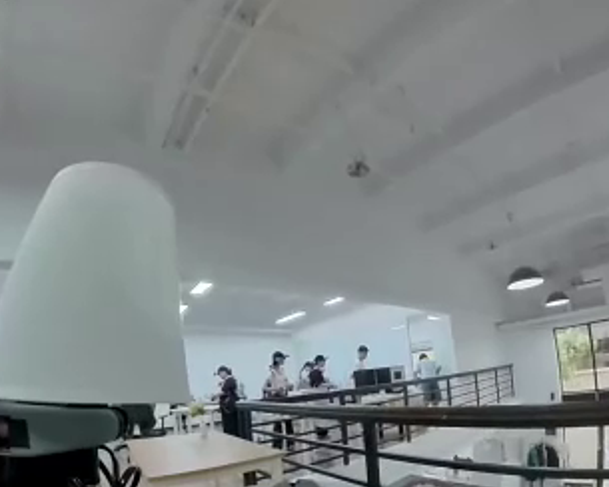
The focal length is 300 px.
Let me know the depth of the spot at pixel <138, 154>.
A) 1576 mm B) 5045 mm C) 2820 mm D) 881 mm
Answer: C
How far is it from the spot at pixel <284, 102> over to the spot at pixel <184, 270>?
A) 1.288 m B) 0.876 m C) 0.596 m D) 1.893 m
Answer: D
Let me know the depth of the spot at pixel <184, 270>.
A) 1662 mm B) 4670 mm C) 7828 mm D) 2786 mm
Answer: D
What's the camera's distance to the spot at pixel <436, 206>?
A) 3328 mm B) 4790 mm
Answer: B
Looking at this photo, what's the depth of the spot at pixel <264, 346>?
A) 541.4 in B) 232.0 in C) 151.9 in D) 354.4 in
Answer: B
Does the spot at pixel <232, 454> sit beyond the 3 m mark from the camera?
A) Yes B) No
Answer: B
